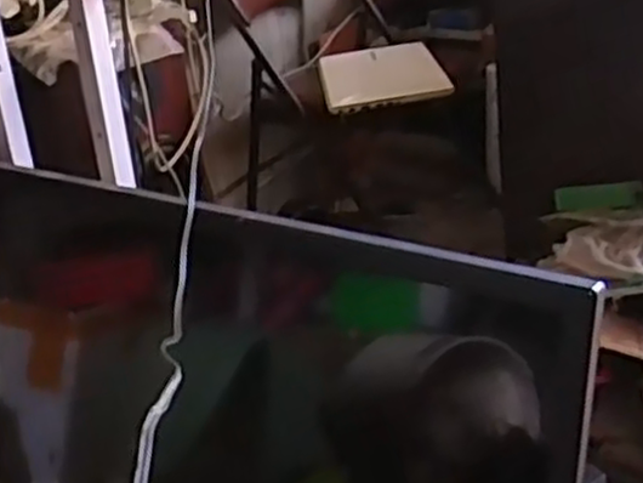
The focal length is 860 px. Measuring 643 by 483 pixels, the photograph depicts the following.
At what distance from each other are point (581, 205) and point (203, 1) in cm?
86.5

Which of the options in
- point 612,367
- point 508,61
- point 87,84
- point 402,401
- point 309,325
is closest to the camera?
point 402,401

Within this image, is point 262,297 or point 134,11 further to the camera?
point 262,297

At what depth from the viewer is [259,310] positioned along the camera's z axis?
5.909 feet

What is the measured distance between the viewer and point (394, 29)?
2343 mm

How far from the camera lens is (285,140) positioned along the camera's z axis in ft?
6.826

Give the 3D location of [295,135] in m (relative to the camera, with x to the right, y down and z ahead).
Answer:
(-0.063, -0.258, 2.080)

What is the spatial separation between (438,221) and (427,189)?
0.088 m

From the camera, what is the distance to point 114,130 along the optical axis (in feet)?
3.486

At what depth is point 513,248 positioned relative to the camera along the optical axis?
152.3cm

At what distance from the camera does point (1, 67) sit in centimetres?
115.1

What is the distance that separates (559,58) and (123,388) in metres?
0.854

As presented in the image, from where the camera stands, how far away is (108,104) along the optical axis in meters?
1.051

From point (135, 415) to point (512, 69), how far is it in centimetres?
82.1

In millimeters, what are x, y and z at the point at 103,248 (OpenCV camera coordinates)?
(-306, 8, 1223)

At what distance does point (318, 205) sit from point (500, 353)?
1410 mm

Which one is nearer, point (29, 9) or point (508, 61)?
point (29, 9)

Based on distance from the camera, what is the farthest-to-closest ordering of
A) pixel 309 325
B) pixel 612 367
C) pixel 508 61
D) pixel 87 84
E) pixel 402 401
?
1. pixel 309 325
2. pixel 508 61
3. pixel 612 367
4. pixel 87 84
5. pixel 402 401

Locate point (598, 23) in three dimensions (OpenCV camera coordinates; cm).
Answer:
(44.2, -34.8, 135.7)

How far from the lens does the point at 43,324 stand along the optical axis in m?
1.048

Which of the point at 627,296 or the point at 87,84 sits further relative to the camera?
the point at 627,296

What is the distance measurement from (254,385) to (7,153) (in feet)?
1.606

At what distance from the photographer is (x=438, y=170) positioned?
2169 millimetres
